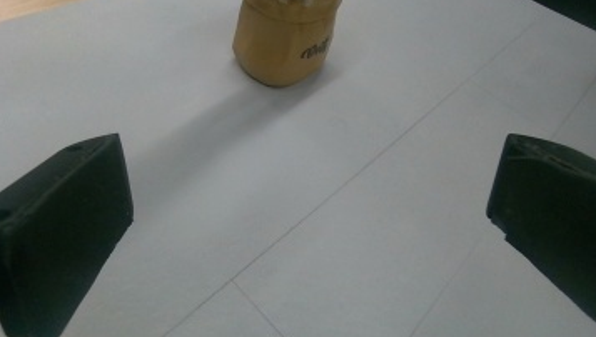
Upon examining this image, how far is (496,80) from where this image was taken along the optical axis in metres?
0.38

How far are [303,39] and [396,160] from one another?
0.385ft

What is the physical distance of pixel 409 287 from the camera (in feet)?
0.73

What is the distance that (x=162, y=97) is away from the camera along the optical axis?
0.920ft

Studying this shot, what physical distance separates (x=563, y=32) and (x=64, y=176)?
571 millimetres

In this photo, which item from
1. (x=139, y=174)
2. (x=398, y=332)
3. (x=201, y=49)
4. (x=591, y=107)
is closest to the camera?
(x=398, y=332)

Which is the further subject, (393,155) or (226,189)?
(393,155)

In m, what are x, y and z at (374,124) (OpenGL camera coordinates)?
(0.063, 0.037, -0.304)

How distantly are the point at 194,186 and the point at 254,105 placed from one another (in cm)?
8.9

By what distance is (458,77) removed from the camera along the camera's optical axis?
366mm

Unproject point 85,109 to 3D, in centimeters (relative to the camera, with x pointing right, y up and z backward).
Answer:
(-15.5, 4.3, -26.0)

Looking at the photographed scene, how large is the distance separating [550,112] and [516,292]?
0.692 feet

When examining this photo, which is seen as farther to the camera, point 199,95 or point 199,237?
point 199,95

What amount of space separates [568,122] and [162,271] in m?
0.38

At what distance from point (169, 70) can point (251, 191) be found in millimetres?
135

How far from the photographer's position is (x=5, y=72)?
0.876ft

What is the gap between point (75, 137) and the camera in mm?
243

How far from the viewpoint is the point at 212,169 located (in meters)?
0.25

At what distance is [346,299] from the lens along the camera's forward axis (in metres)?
0.21

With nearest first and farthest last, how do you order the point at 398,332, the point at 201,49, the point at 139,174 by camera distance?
the point at 398,332
the point at 139,174
the point at 201,49

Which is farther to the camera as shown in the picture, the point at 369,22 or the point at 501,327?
the point at 369,22

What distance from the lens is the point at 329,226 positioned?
0.24 meters

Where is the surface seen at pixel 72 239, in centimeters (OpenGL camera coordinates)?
(-4.1, -1.3, -6.4)
